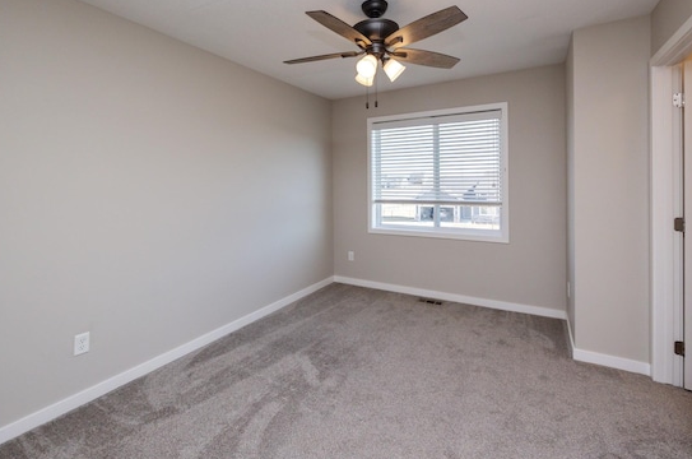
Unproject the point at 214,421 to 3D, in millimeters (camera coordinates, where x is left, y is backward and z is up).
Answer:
(754, -2080, -1105)

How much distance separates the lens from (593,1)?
2.19 metres

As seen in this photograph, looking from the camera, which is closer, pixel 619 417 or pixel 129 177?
pixel 619 417

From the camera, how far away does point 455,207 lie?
409 cm

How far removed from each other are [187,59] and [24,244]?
175cm

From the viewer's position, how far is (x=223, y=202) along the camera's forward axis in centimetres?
323

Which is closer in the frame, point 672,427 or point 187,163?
point 672,427

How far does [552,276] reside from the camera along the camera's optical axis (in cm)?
356

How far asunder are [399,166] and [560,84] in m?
1.86

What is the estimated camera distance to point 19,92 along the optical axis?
6.42 ft

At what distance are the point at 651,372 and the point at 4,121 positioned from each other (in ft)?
13.9

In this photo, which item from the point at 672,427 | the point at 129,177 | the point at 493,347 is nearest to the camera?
the point at 672,427

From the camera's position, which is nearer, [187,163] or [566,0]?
[566,0]

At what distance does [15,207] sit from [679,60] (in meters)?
3.92

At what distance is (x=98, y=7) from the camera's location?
89.4 inches

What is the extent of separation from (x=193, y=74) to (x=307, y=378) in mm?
2538

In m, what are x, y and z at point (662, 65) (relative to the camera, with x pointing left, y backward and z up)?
(-2.01, -2.20, 1.04)

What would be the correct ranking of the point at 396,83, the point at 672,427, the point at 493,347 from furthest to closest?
the point at 396,83 > the point at 493,347 > the point at 672,427

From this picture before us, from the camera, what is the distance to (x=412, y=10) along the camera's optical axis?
2308 mm

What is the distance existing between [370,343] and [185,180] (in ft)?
6.72

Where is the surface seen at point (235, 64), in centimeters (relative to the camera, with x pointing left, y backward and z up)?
(102, -327, 152)

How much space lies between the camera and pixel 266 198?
12.2 feet

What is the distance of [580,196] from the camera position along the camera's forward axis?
2603 mm
